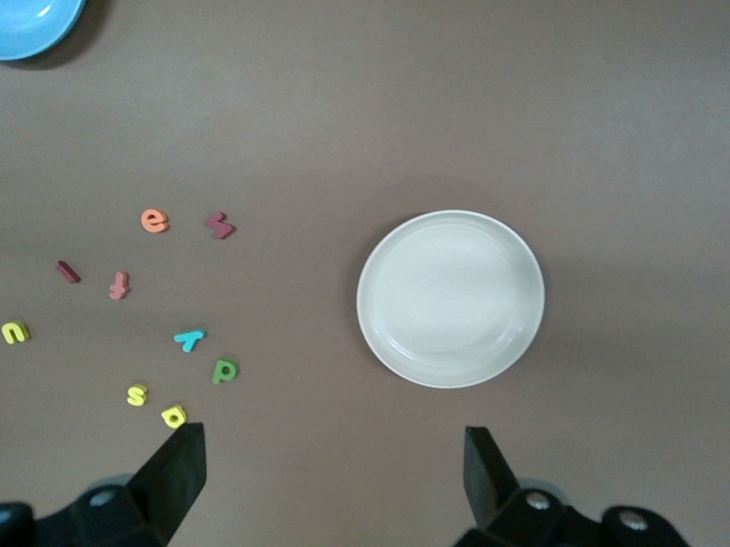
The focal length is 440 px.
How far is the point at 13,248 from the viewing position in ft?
1.658

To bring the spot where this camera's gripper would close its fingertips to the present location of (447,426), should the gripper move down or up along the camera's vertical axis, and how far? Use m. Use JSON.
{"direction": "down", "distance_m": 0.123}

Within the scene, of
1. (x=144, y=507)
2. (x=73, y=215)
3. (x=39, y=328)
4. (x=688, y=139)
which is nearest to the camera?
(x=144, y=507)

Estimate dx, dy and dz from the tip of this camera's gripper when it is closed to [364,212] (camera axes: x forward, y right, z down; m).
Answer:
(0.313, 0.007, -0.127)

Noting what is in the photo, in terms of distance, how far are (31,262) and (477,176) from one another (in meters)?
0.516

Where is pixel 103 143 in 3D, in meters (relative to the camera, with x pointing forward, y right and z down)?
(0.474, -0.287, -0.143)

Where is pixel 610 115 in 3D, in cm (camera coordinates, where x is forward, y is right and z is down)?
(44.3, 24.6, -16.2)

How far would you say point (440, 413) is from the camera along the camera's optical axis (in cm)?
52.7

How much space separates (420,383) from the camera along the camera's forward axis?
496 mm

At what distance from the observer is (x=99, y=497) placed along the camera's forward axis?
106 mm

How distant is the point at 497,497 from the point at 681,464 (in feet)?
1.832

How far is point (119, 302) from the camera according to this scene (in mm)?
515

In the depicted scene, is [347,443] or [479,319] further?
[347,443]

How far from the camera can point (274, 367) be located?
52.5 cm

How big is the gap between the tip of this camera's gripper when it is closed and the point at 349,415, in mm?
386

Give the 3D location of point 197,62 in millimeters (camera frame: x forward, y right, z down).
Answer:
(450, -175, -220)

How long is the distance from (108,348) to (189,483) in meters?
0.469

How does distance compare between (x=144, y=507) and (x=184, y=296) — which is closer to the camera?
(x=144, y=507)

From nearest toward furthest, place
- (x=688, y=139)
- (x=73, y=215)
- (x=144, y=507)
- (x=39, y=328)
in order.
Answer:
(x=144, y=507)
(x=688, y=139)
(x=73, y=215)
(x=39, y=328)

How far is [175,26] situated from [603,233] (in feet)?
1.623

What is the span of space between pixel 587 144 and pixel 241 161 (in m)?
0.362

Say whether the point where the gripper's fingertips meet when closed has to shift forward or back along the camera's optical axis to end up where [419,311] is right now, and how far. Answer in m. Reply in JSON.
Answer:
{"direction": "forward", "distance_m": 0.331}

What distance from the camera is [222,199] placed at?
0.481 metres

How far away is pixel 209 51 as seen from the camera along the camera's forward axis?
0.448 meters

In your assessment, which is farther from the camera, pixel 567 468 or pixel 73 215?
pixel 567 468

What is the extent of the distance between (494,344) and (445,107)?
262mm

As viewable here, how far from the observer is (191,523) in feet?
1.911
